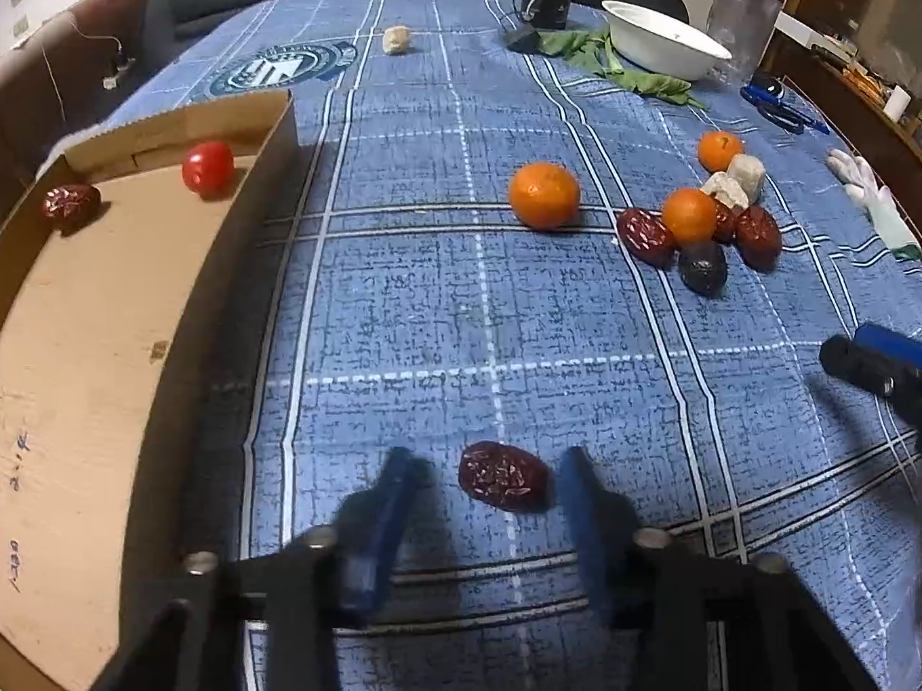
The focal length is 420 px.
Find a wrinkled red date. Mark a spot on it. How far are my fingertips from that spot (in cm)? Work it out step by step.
Where the fingertips would meet: pixel (483, 458), depth: about 13.1 cm
Wrinkled red date: pixel (503, 477), depth: about 11.3 cm
Forward = object depth - fingertip depth = 11.3 - 13.1 = -1.8 cm
Right of the fingertips: about 0.6 cm
Down from the fingertips: about 0.1 cm
Distance = sqrt(forward^2 + right^2 + down^2) = sqrt((-1.8)^2 + 0.6^2 + 0.1^2) = 1.9 cm
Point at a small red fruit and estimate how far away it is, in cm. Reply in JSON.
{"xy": [208, 168], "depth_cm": 15.7}
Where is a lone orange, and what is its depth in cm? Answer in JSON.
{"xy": [544, 195], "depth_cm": 16.8}
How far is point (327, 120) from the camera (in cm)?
21.8
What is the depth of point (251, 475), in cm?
11.5
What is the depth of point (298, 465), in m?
0.119
